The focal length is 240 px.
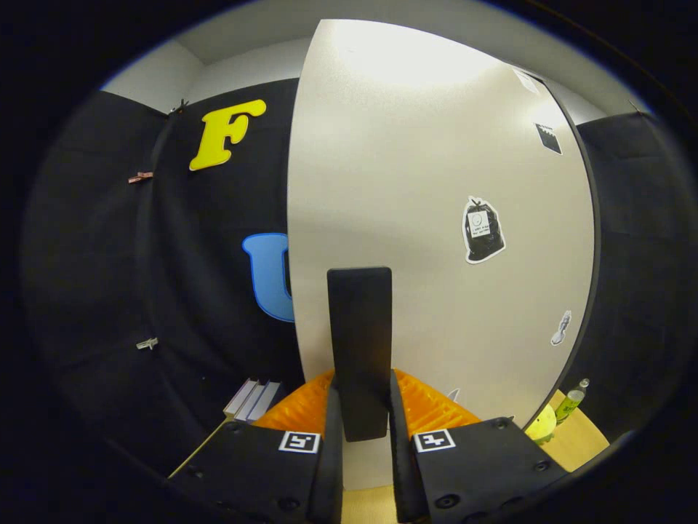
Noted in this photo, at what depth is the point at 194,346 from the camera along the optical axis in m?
0.689

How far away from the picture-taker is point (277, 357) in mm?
716

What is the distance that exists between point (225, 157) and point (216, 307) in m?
0.561

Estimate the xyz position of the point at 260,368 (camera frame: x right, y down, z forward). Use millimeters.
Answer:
(-318, 421, 718)

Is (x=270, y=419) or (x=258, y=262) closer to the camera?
(x=270, y=419)

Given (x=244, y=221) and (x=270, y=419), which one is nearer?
(x=270, y=419)

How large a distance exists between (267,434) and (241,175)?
30.21 inches

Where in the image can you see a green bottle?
(573, 399)

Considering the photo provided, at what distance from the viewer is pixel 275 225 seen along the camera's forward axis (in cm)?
68.0

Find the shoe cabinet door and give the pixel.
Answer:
(434, 182)

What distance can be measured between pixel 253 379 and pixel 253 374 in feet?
1.029

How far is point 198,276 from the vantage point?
67.5 centimetres

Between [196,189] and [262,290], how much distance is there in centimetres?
45.2

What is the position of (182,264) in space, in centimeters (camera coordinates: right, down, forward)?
(-56.7, 0.3, 66.4)

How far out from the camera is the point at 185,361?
0.684 meters

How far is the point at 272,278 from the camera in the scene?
0.694 m

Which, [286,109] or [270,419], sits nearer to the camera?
[270,419]

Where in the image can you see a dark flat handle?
[360, 327]

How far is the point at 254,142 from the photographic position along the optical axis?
63.6 centimetres

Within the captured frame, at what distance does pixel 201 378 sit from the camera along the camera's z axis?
0.703 metres
